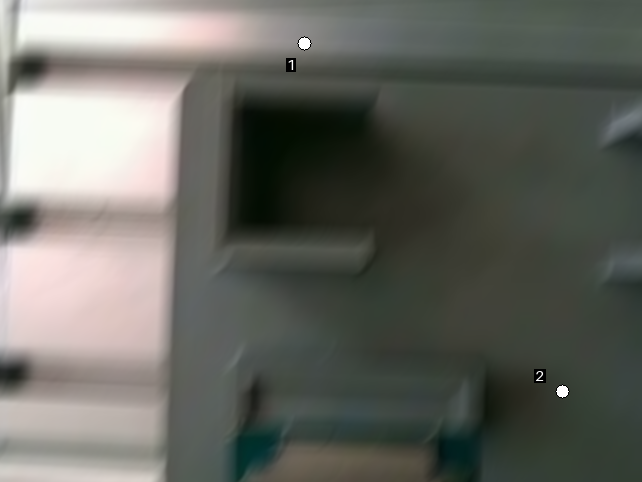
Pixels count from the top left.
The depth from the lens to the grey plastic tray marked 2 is 8.3 inches.
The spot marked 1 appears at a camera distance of 8.6 inches.
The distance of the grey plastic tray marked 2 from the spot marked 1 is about 4.3 inches.
